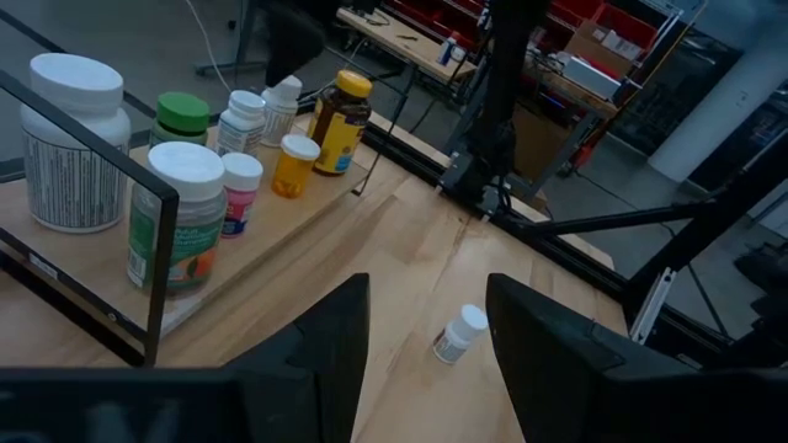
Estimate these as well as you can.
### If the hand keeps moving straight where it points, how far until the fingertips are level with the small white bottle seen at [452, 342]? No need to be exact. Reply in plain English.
Along where the gripper points, the separation between its tips and the small white bottle seen at [452, 342] is 28 cm.

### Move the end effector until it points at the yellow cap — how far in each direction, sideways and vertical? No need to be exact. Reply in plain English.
Lining the jaws up with the yellow cap requires a translation of 7 cm left and 5 cm up.

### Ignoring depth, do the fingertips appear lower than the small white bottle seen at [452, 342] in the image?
No.

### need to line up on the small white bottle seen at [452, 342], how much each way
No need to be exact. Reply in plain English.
The alignment correction needed for the small white bottle seen at [452, 342] in the gripper's frame is 5 cm right and 22 cm down.

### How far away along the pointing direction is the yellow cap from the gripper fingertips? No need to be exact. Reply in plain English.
Ignoring sideways offset, the yellow cap is ahead of the fingertips along the gripper's pointing direction by 43 cm.

